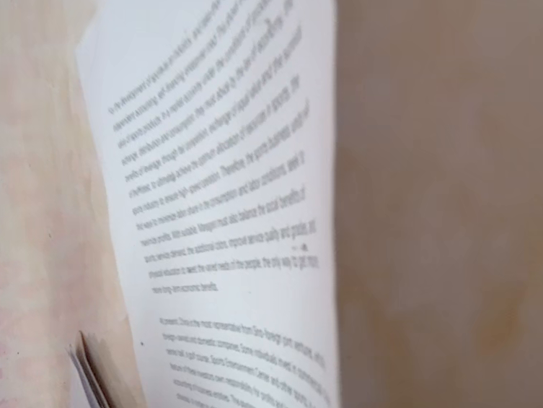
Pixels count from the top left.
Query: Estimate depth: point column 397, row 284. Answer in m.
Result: 0.099 m
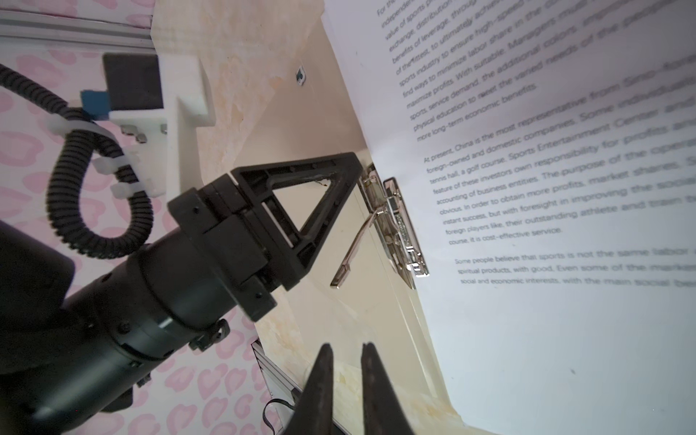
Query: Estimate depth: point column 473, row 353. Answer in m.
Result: 0.176 m
